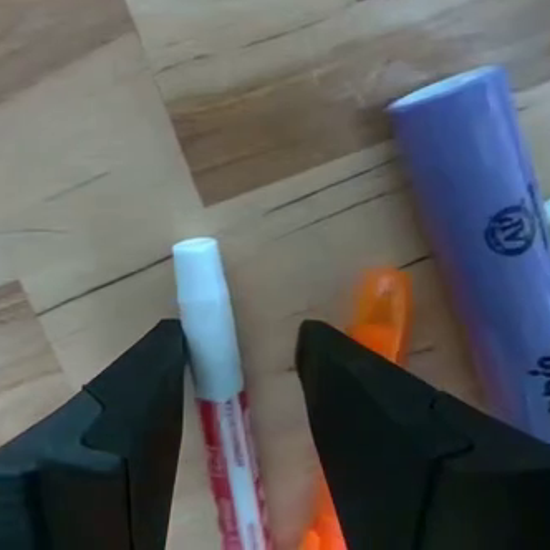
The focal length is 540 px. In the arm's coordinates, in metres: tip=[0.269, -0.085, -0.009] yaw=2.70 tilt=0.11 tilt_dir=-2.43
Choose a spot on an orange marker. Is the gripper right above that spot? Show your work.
Orange marker: pixel (375, 318)
Spot straight below the gripper: (253, 351)
Offset right in the picture ≈ 0.021 m
Offset up in the picture ≈ 0.010 m
Picture right, in the arm's axes = (cos(yaw), sin(yaw)) = (cos(2.70), sin(2.70)) = (-0.904, 0.427)
Picture up, in the arm's axes = (-sin(yaw), cos(yaw)) = (-0.427, -0.904)
Move = offset right × picture right + offset up × picture up = 0.021 × (-0.904, 0.427) + 0.010 × (-0.427, -0.904) = (-0.023, 0.000) m
New position = tip + move = (0.269, -0.085) + (-0.023, 0.000) = (0.246, -0.085) m
Length of the move = √((-0.023)² + 0.000²) = 0.023 m
Lined up (within 0.02 m)? 0.023 ≥ 0.02, so no
